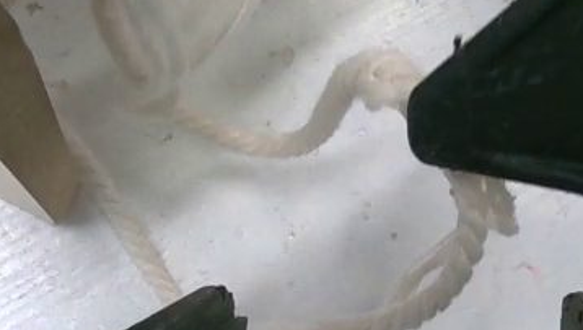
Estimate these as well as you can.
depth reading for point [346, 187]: 22.5 centimeters
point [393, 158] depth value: 23.0 centimeters
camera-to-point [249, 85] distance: 22.5 centimeters
